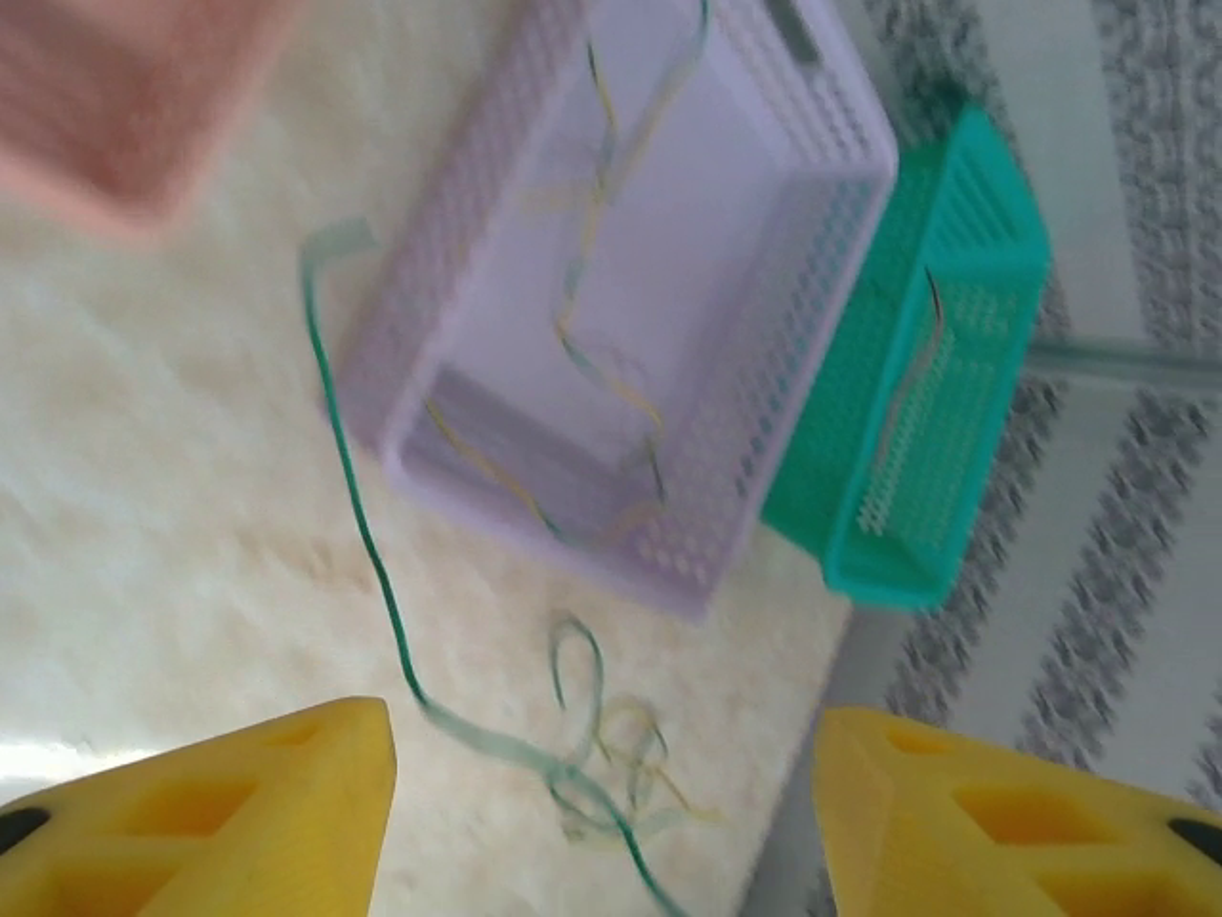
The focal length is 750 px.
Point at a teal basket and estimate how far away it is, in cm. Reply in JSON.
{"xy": [884, 469], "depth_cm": 73.3}
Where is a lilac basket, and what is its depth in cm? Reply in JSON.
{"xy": [739, 224], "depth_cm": 52.0}
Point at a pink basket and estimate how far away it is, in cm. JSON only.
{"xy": [121, 90], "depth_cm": 26.2}
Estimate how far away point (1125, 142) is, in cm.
53.5
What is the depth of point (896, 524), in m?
0.717
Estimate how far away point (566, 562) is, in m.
0.360
